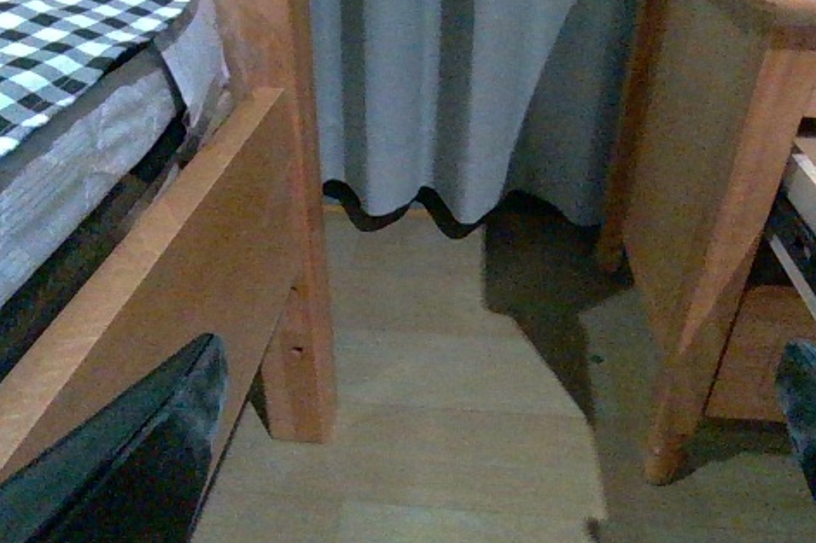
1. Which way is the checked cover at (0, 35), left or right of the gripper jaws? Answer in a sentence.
To reach the checked cover, the hand has to go left.
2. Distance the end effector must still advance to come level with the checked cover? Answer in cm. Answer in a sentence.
To be level with the checked cover, the gripper must still advance 22.2 centimetres.
